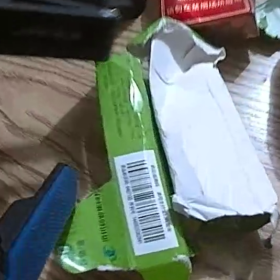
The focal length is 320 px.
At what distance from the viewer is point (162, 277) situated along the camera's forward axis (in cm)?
11.6

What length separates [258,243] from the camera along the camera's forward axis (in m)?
0.137

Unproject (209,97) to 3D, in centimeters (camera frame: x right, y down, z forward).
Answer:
(3.2, -2.0, 14.7)

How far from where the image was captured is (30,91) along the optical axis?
197 mm

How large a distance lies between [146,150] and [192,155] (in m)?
0.019

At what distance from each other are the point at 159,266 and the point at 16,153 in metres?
0.107

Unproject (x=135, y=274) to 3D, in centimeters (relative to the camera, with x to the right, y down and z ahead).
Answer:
(-0.4, 6.3, 14.0)

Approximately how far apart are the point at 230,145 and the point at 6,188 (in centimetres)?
12.1

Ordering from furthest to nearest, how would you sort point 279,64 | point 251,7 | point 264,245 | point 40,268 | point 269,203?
1. point 279,64
2. point 251,7
3. point 264,245
4. point 269,203
5. point 40,268

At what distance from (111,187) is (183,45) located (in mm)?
82

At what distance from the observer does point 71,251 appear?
120mm

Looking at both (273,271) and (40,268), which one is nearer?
(40,268)

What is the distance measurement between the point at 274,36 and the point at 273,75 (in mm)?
29

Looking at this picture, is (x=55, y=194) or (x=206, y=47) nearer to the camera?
(x=55, y=194)

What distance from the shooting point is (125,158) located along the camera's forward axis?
13.2 centimetres

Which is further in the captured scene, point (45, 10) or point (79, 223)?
point (79, 223)

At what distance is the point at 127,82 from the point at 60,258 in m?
0.082

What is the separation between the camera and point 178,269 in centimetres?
11.5

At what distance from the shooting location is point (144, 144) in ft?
0.436

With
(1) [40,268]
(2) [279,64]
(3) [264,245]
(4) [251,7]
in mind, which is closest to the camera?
(1) [40,268]

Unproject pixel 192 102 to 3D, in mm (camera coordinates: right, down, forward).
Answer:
(24, -17, 141)

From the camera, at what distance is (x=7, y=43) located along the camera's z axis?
10.5 centimetres

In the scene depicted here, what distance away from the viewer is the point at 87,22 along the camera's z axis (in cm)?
11.1
